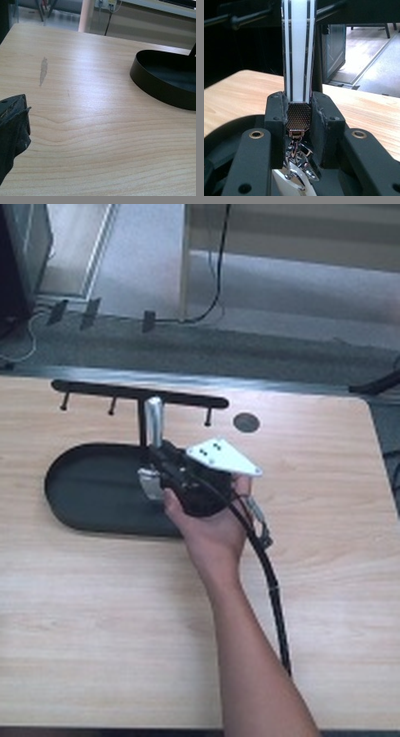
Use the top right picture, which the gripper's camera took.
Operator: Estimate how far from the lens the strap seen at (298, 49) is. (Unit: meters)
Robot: 0.085
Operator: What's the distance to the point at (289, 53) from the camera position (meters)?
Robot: 0.086
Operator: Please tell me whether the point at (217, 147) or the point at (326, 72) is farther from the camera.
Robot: point at (326, 72)
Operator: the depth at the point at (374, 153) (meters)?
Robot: 0.064
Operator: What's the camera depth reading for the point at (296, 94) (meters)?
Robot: 0.094
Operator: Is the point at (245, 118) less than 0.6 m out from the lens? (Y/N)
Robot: Y.
